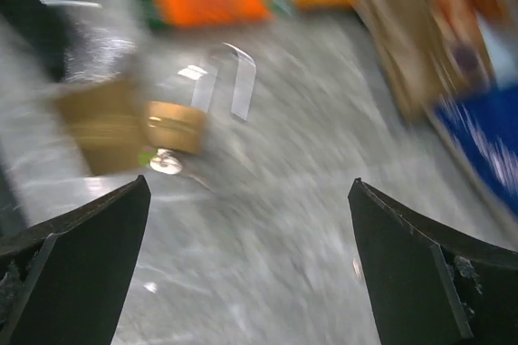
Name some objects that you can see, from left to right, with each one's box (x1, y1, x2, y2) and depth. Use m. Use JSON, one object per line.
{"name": "brown cardboard box", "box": [54, 79, 149, 176], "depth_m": 0.182}
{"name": "small brown container", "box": [146, 101, 206, 155], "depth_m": 0.346}
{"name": "white plastic strip", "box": [191, 43, 256, 120], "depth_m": 0.382}

